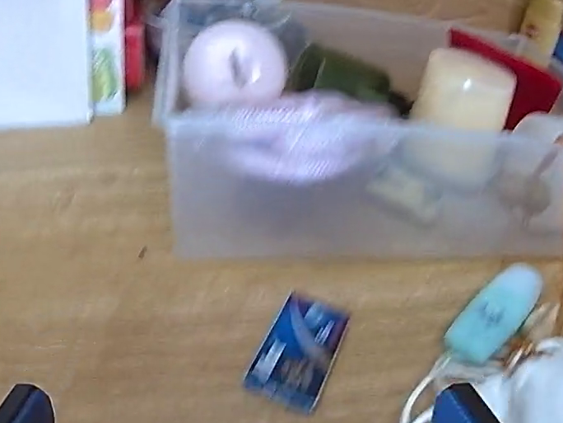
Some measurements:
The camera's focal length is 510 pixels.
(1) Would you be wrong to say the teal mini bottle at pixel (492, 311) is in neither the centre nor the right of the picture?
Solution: yes
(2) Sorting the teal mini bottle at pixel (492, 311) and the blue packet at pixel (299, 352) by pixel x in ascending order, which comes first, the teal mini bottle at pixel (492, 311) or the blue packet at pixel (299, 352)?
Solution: the blue packet
